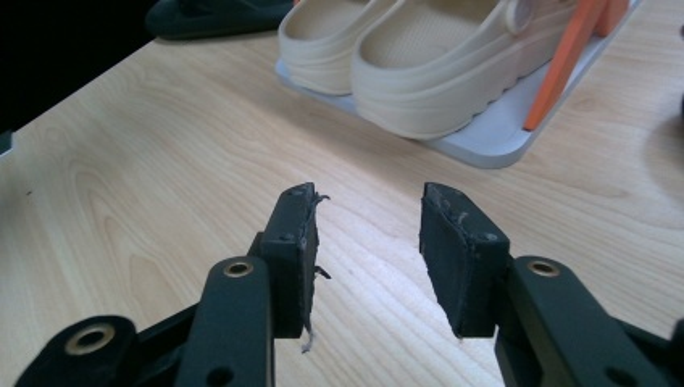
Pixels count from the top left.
For this image, determine the depth of the spot at <408, 107>. In cm, please. 21.2 cm.
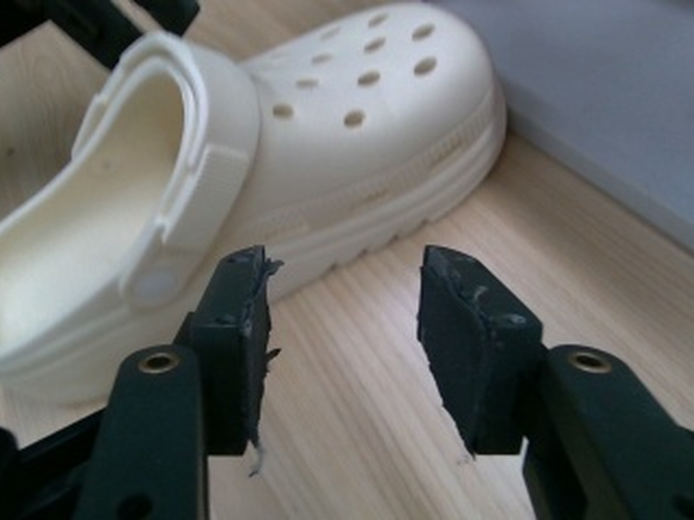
For this image, determine the depth of the spot at <497, 187>. In cm, please. 22.6 cm.
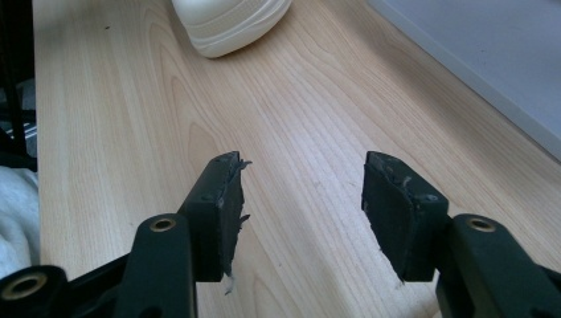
For this image, determine the depth of the spot at <189, 202>. In cm, please. 7.1 cm.
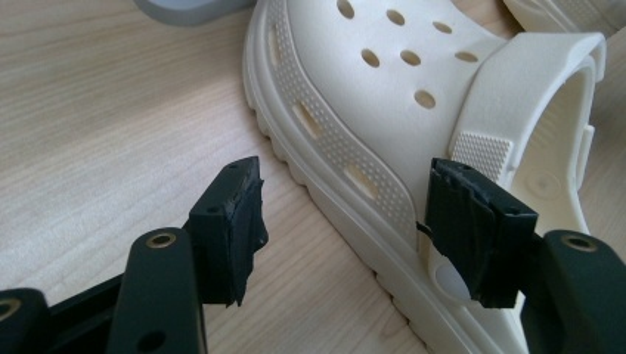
For this image, determine the depth of the spot at <236, 164>. In cm, please. 9.6 cm.
